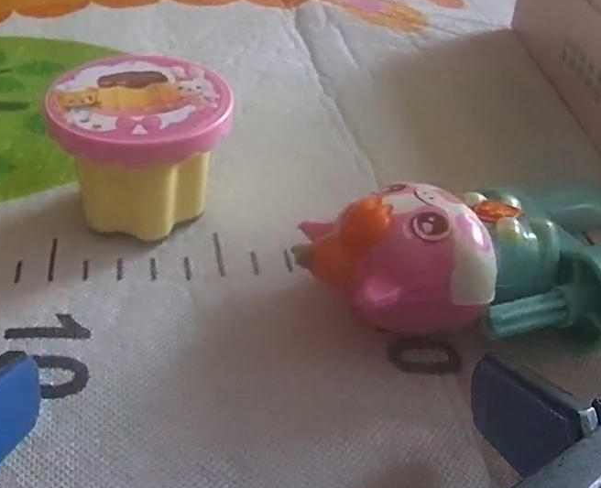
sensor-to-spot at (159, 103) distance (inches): 7
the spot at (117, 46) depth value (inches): 12
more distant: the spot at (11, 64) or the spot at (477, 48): spot at (477, 48)
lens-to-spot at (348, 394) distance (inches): 7
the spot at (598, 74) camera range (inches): 11
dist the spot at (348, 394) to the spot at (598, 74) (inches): 8
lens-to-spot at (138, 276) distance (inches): 8
